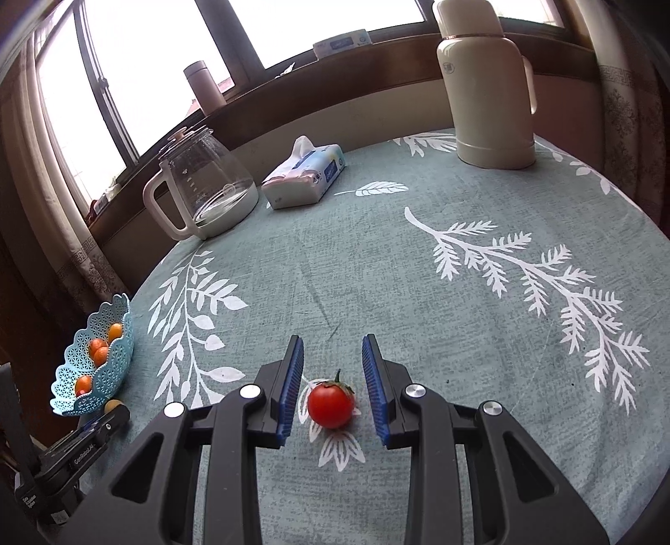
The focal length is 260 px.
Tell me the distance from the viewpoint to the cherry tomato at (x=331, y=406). ~121 millimeters
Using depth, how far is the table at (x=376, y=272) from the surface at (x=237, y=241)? ~234 millimeters
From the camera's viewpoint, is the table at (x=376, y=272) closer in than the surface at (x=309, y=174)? yes
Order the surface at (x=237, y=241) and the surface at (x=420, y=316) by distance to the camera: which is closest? the surface at (x=420, y=316)
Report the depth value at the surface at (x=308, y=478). ~115 millimeters
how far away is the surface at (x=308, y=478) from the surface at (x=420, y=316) ~128 millimeters
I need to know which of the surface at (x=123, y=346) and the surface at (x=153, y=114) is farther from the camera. the surface at (x=153, y=114)
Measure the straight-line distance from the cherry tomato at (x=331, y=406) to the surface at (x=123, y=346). ~264 millimeters
